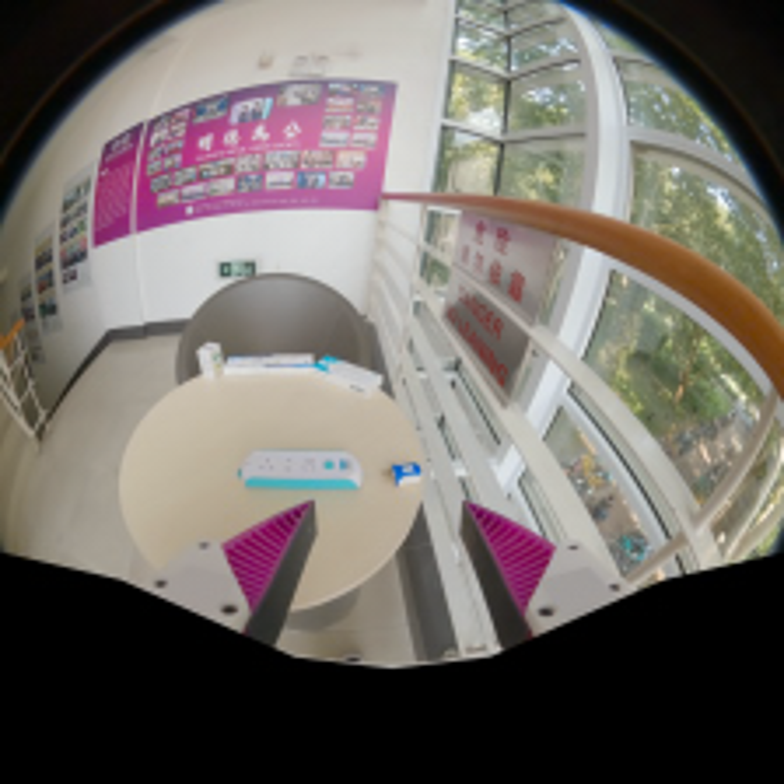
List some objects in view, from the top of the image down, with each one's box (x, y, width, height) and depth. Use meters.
- red and white sign: [455, 214, 101, 108]; 0.484 m
- gray chair: [175, 273, 199, 112]; 1.222 m
- red and white sign: [444, 273, 84, 129]; 0.558 m
- small white bottle: [196, 343, 28, 35]; 0.623 m
- long white box: [224, 354, 91, 20]; 0.705 m
- long white box: [315, 357, 67, 39]; 0.692 m
- white power strip: [238, 452, 122, 38]; 0.435 m
- small blue box: [392, 462, 28, 24]; 0.483 m

